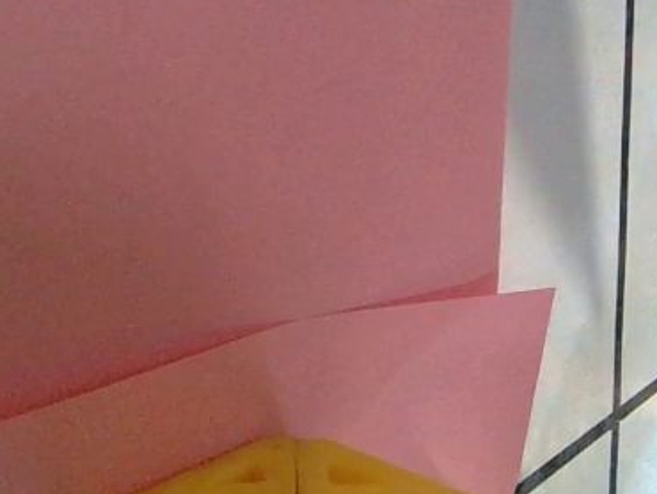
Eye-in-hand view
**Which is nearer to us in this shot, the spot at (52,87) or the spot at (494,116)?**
the spot at (52,87)

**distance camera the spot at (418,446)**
~0.117 m

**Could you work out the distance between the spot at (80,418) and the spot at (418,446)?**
~0.061 m

